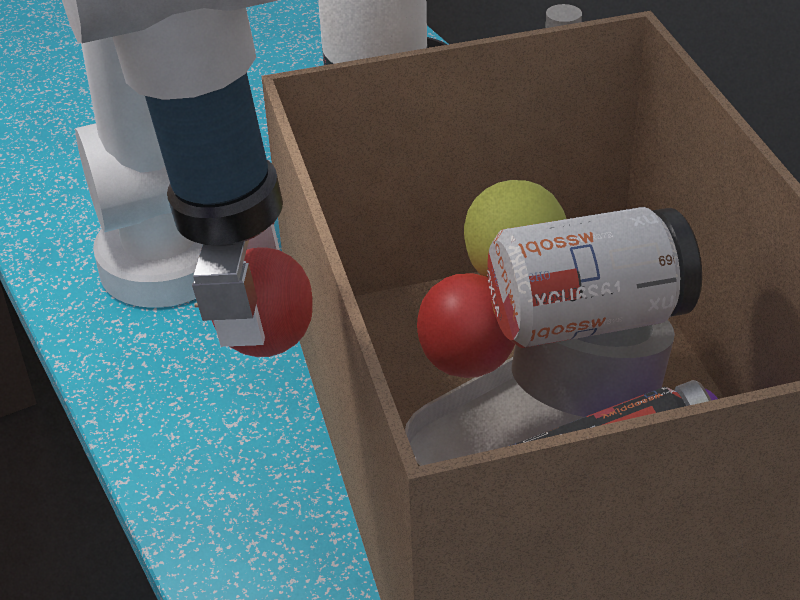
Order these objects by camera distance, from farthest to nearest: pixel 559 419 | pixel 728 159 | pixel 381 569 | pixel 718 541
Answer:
1. pixel 559 419
2. pixel 728 159
3. pixel 381 569
4. pixel 718 541

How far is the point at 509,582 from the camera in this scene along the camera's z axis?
2.404 feet

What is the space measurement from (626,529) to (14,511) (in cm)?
160.3

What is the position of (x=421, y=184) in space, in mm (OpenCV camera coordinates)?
(17, -91, 1041)

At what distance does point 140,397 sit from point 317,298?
21.3 cm

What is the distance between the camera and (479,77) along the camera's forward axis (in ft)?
3.254

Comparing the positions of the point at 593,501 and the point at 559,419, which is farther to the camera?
the point at 559,419

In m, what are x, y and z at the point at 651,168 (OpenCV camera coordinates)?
(0.198, -0.104, 1.044)

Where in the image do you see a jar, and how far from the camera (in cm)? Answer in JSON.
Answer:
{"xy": [593, 275], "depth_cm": 80.4}

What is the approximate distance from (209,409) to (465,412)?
19.5cm

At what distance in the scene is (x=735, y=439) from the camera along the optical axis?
27.74 inches

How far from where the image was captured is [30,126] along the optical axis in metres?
1.314

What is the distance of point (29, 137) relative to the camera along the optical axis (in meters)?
1.299

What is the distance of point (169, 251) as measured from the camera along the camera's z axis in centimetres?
108.7

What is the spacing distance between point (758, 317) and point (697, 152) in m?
0.130

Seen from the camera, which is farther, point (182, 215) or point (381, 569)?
point (381, 569)

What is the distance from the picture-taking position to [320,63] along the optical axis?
4.549ft

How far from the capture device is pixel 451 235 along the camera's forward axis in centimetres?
108.3
